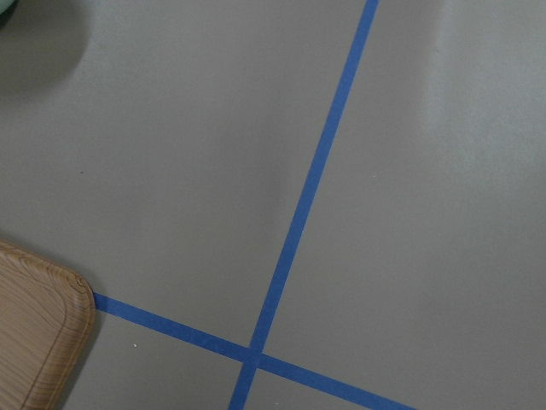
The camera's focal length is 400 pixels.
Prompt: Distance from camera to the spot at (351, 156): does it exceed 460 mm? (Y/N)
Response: N

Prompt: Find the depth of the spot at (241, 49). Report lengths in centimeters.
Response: 31.8

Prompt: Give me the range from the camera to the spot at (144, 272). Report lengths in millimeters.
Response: 281

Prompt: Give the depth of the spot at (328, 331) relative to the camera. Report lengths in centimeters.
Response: 27.5

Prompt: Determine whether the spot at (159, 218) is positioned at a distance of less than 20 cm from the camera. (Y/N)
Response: N

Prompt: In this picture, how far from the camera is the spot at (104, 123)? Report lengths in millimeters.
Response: 303

